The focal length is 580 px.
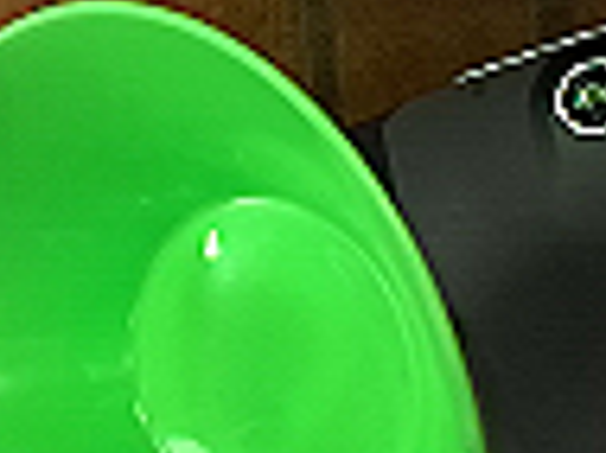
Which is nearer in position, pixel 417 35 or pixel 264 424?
pixel 264 424

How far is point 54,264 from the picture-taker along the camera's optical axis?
18.9 centimetres

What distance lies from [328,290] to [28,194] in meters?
0.094

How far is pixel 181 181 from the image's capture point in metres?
0.177

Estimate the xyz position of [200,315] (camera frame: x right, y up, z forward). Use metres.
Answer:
(-0.032, -0.028, 0.186)

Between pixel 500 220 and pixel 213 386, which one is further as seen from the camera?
pixel 500 220

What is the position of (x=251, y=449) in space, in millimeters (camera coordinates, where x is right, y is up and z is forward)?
(-15, -68, 175)

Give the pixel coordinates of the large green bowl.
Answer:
(143, 296)

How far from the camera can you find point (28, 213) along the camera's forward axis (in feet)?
0.599

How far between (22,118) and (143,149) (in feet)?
0.103

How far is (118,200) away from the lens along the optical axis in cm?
18.5

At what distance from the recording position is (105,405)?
0.194m

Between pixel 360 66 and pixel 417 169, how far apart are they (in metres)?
0.384

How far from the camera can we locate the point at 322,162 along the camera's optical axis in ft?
0.440

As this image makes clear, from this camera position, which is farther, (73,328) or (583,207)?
(583,207)

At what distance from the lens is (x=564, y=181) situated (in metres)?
0.415

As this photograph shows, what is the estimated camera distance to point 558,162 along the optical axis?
16.49 inches

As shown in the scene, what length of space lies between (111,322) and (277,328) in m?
0.063
